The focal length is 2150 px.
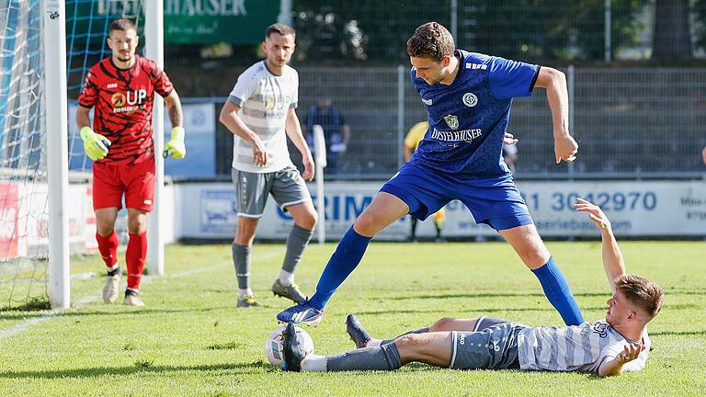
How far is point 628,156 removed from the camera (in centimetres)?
3737

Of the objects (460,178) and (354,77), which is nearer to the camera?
(460,178)

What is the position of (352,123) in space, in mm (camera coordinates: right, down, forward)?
(-8, -1318, 37781)

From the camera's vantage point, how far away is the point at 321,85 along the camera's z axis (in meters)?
37.8

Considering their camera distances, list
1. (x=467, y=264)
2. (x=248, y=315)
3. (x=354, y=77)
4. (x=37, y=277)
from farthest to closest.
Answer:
(x=354, y=77), (x=467, y=264), (x=37, y=277), (x=248, y=315)

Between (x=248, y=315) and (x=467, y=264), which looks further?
(x=467, y=264)

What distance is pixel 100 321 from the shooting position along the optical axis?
14797 millimetres

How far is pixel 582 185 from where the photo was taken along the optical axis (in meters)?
36.9

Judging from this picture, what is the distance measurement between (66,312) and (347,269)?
462cm

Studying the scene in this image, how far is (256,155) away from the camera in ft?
50.2

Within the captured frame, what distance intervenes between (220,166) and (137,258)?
21.0 m

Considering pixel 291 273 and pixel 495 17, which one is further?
pixel 495 17

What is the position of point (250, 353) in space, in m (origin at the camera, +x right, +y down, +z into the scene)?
(-0.57, 0.87, 12.00)

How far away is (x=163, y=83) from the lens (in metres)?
16.9

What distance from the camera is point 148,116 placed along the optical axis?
17.0 m

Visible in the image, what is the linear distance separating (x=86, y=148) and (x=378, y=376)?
230 inches

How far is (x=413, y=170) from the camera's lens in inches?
474

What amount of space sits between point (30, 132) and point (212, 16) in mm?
24320

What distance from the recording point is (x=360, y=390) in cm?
959

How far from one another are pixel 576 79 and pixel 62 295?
2196 centimetres

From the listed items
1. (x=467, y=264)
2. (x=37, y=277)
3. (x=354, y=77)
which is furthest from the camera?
(x=354, y=77)

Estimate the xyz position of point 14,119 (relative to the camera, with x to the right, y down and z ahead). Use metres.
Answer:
(-3.11, -0.73, 19.73)

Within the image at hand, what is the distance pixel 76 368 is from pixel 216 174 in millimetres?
26948
